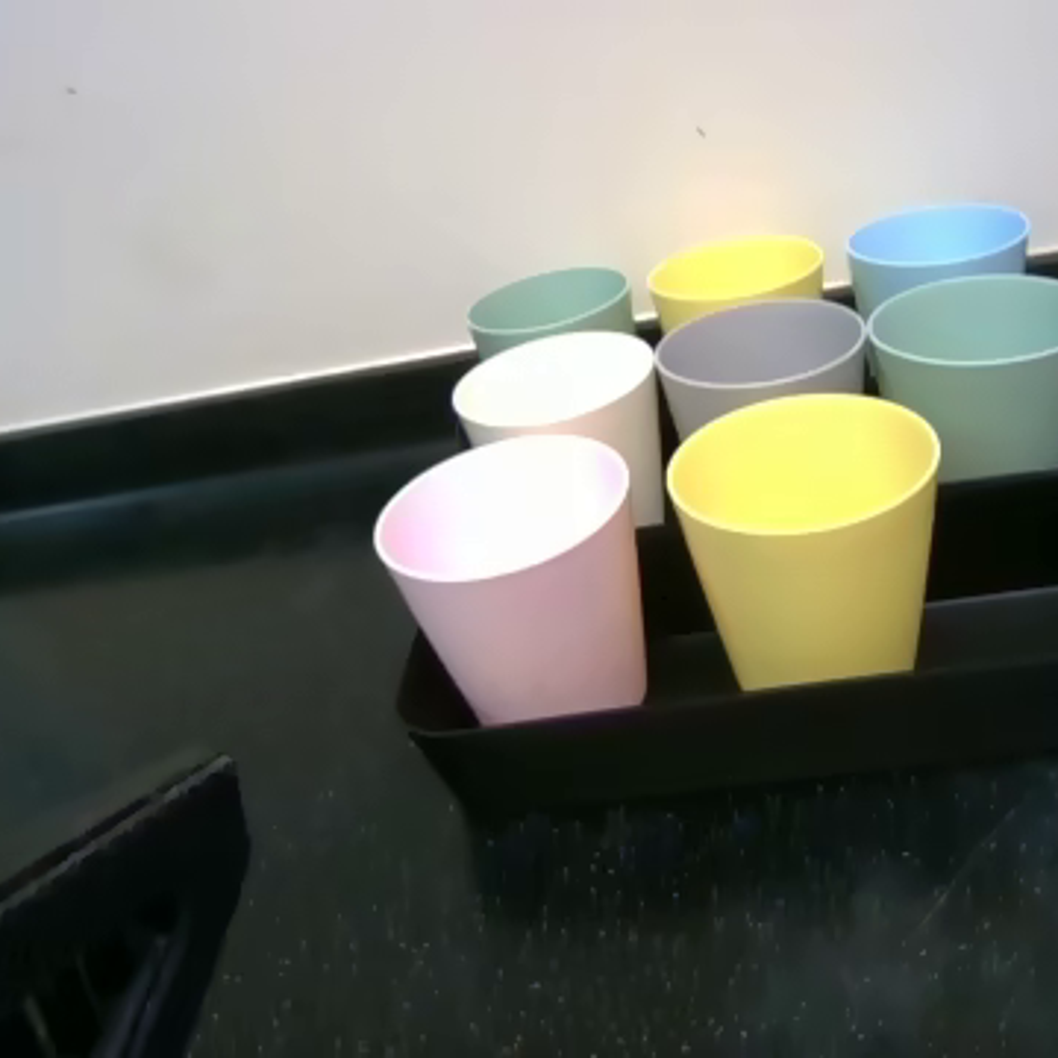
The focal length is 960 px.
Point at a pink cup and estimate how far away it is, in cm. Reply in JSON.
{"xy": [506, 527], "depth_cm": 31.1}
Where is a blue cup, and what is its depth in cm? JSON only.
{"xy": [912, 239], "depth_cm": 41.3}
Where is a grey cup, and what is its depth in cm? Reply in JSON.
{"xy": [762, 351], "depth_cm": 39.5}
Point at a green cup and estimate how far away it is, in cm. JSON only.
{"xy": [1015, 392], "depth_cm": 31.8}
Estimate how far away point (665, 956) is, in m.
0.249
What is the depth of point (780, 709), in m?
0.266
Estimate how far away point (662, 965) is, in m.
0.248
